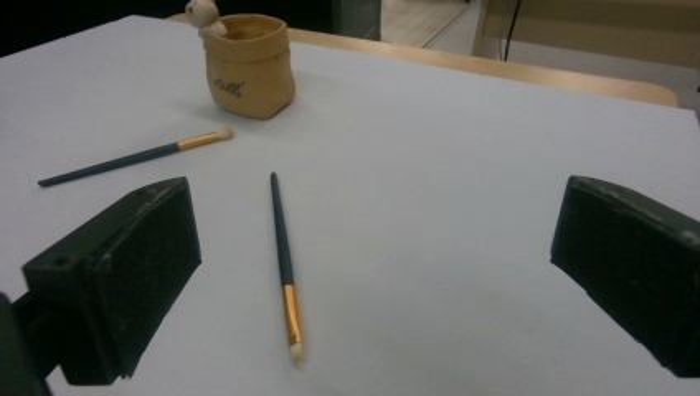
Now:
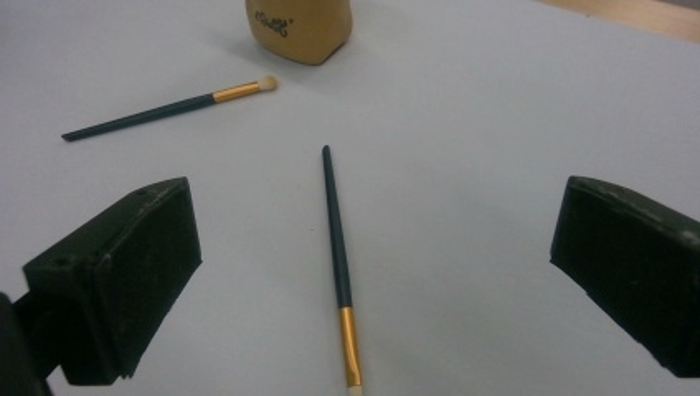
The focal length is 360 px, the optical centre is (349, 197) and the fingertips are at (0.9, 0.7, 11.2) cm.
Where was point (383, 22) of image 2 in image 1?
[322, 87]
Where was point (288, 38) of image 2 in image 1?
[241, 98]
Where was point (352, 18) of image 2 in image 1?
[295, 83]
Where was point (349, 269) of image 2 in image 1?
[291, 258]
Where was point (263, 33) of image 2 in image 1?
[221, 97]
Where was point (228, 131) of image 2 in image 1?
[190, 169]
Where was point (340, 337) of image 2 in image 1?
[283, 308]
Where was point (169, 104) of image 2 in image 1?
[139, 152]
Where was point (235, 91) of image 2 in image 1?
[197, 140]
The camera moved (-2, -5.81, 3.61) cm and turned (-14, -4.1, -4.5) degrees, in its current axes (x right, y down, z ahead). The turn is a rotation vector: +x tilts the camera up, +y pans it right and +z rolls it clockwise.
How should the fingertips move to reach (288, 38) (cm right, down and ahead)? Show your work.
Match in image 1: (241, 98)
Lens distortion: small
With the camera's turn undone = (241, 98) rotated by (14, 4.1, 4.5) degrees = (271, -11)
Shift in y = -11 - 38 = -49 px
Pixels from centre = -11 - 197 = -208 px
Depth = (focal length * move down - pixels from centre * move ahead) / shift = (360 * (-5.81) - (-208) * 3.61) / (-49) = (-2091.6 - (-750.88)) / (-49) = -1340.72 / (-49) = 27.4 cm
Right of the camera = (x - centre x) * depth / focal length = (288 - 349) * 27.4 / 360 = -4.6 cm
Down from the camera = (y - centre y) * depth / focal length = (38 - 197) * 27.4 / 360 = -12.1 cm
From the fingertips = (right, down, depth) - fingertips = (-4.6, -12.1, 27.4) - (0.9, 0.7, 11.2) = (-5.5, -12.8, 16.2) cm
Between the fingers? no
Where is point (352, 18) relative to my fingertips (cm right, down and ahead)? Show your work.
Match in image 1: (295, 83)
Lens distortion: small
With the camera's turn undone = (295, 83) rotated by (14, 4.1, 4.5) degrees = (330, -26)
Shift in y = -26 - 18 = -44 px
Pixels from centre = -26 - 197 = -223 px
Depth = (focal length * move down - pixels from centre * move ahead) / shift = (360 * (-5.81) - (-223) * 3.61) / (-44) = (-2091.6 - (-805.03)) / (-44) = -1286.57 / (-44) = 29.2 cm
Right of the camera = (x - centre x) * depth / focal length = (352 - 349) * 29.2 / 360 = 0.2 cm
Down from the camera = (y - centre y) * depth / focal length = (18 - 197) * 29.2 / 360 = -14.5 cm
From the fingertips = (right, down, depth) - fingertips = (0.2, -14.5, 29.2) - (0.9, 0.7, 11.2) = (-0.7, -15.2, 18.0) cm
Between the fingers? no
